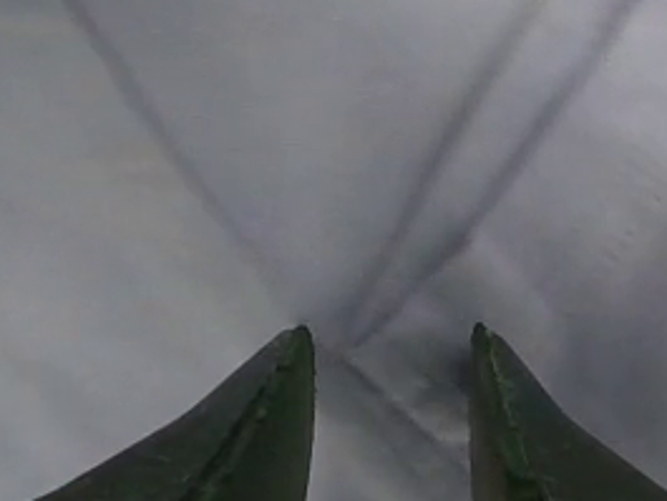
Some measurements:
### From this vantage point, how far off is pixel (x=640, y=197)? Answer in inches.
6.2 inches from the camera.

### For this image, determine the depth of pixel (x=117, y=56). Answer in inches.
6.2 inches, roughly.

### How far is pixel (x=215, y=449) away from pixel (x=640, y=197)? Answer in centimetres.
Somewhere around 8.8 centimetres.

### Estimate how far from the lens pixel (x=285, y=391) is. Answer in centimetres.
Its depth is about 12.8 centimetres.

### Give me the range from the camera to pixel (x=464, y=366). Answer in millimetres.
The camera is 165 millimetres from pixel (x=464, y=366).

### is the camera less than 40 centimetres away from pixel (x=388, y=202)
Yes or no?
yes

